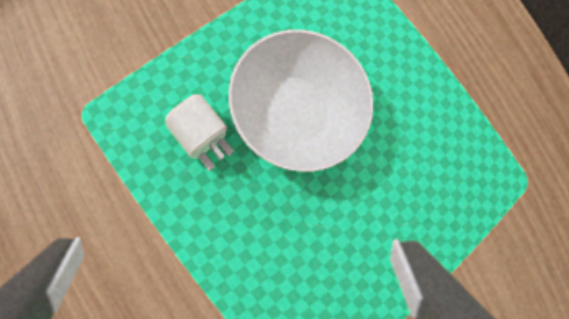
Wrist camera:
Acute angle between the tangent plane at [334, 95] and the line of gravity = 51°
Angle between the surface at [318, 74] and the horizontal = 39°
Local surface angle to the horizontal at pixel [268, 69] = 42°
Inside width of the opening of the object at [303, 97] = 12.7 centimetres
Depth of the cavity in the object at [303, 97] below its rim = 4.0 centimetres
